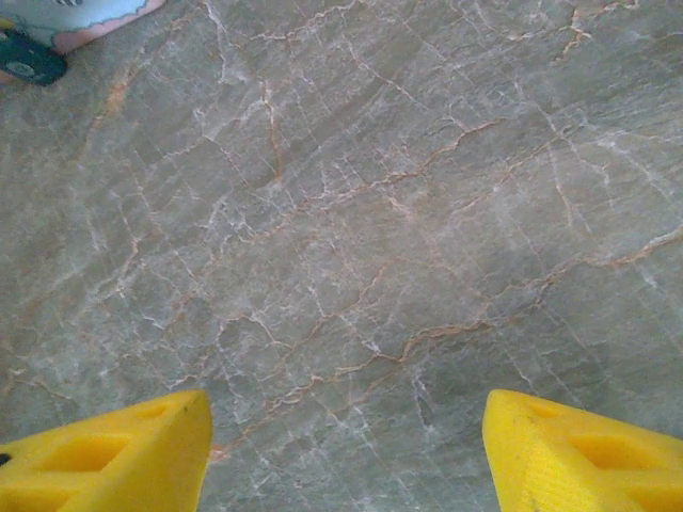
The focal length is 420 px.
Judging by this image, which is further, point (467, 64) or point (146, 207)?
point (146, 207)

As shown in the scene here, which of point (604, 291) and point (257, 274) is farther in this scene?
point (257, 274)

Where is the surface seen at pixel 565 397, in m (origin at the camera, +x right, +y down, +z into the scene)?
(0.064, 0.042, 0.120)

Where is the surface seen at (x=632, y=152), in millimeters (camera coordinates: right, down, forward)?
(82, -29, 118)

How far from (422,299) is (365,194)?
41 mm

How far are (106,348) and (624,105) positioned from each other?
0.723 feet

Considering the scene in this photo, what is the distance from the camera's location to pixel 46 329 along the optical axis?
0.20m

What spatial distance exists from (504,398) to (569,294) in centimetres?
5.1

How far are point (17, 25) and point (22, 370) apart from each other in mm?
165

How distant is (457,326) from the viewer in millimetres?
133

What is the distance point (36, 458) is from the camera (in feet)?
0.21

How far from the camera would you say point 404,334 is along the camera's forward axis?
139 mm

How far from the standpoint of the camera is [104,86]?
200 mm

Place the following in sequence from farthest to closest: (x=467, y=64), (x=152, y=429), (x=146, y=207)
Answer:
(x=146, y=207) > (x=467, y=64) > (x=152, y=429)

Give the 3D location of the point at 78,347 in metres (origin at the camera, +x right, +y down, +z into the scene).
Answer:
(-0.127, 0.045, 0.196)

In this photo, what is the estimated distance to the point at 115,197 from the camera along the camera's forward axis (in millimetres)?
193

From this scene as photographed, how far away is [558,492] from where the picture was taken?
2.46 inches

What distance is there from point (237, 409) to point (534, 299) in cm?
11.5

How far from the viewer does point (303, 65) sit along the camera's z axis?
0.523 ft

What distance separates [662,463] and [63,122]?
26.1 cm

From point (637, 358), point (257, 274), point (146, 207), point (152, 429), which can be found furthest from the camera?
point (146, 207)

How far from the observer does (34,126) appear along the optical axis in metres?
0.22

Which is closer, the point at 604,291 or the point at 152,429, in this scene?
the point at 152,429
